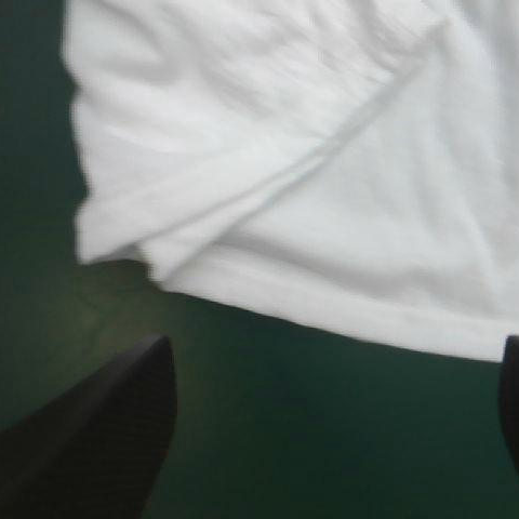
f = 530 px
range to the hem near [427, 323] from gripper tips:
5.0 inches
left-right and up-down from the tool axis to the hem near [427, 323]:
1.6 inches to the right; 2.0 inches down
